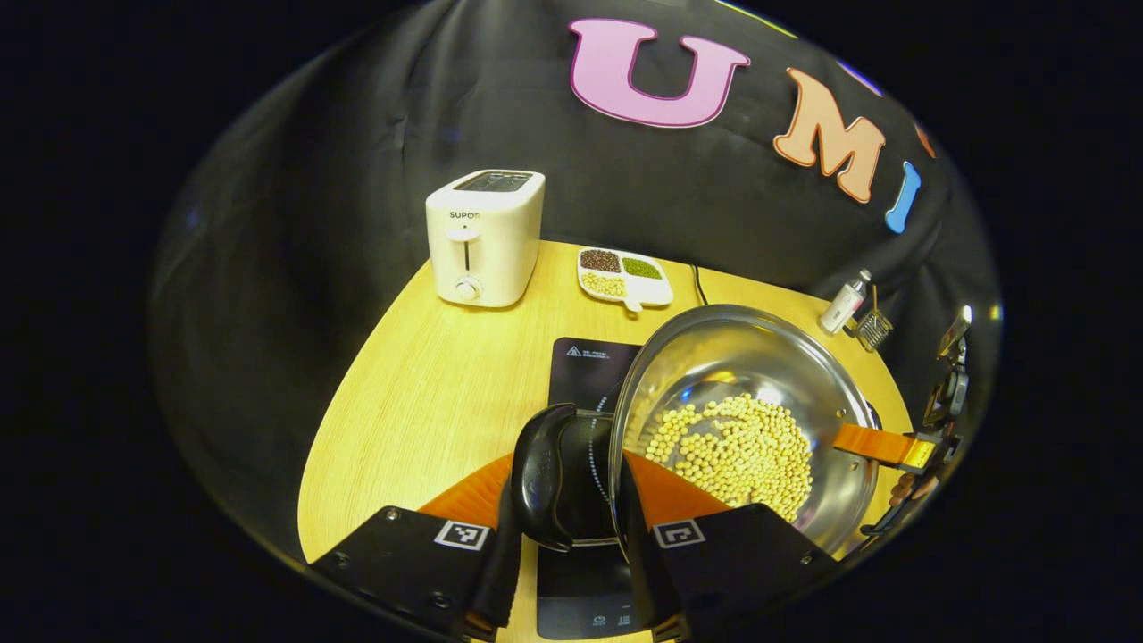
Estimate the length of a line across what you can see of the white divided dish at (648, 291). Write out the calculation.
True size ~ 15.1 cm
Edges: (576, 269), (671, 291)
Size in pixels = sqrt((671 - 576)**2 + (291 - 269)**2) = 98 px
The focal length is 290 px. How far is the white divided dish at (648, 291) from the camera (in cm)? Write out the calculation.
Distance = focal length * true size / size in pixels = 290 * 15.1 / 98 = 44.7 cm
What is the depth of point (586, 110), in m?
0.319
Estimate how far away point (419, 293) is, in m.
0.349
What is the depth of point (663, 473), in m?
0.105
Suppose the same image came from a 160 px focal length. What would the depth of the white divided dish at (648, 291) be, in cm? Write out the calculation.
Distance = focal length * true size / size in pixels = 160 * 15.1 / 98 = 24.7 cm
